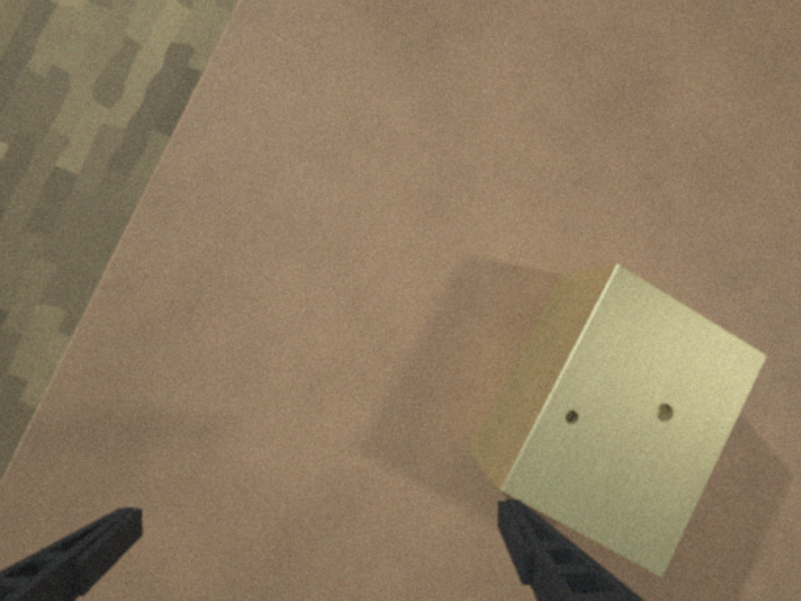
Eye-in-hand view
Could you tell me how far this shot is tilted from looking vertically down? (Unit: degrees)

approx. 7 degrees

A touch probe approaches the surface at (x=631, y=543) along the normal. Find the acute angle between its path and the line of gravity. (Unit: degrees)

approx. 0 degrees

